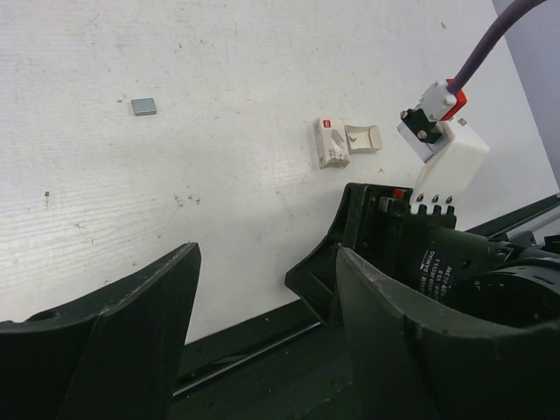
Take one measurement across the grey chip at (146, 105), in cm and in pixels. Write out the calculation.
Real size ~ 1.8 cm
Edges: (133, 107), (155, 105)
Apparent size = sqrt((155 - 133)**2 + (107 - 105)**2) = 22 px
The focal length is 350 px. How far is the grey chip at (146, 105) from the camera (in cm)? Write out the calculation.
Distance from the camera = focal length * real size / apparent size = 350 * 1.8 / 22 = 28.6 cm
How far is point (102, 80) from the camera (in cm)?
28.9
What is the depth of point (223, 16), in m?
0.358
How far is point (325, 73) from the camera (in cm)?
40.7
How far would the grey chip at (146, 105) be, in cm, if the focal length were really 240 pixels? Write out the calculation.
Distance from the camera = focal length * real size / apparent size = 240 * 1.8 / 22 = 19.6 cm
